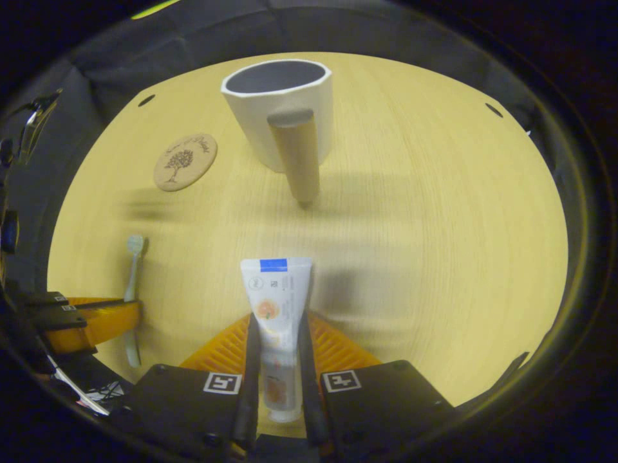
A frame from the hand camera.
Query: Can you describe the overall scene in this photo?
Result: A wide-angle view looks down on a light wooden table with dark material around it. A white mug, a printed coaster, a toothbrush and a white tube are on view. Black and orange gripper parts reach in from the bottom of the picture.
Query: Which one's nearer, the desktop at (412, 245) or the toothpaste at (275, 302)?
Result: toothpaste
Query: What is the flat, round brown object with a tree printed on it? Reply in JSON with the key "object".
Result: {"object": "coaster"}
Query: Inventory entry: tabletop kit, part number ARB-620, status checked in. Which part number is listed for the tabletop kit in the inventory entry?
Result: The listed part number is ARB-620.
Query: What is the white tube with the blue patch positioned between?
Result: The gripper's two fingers
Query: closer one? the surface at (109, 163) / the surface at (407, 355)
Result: surface at (407, 355)
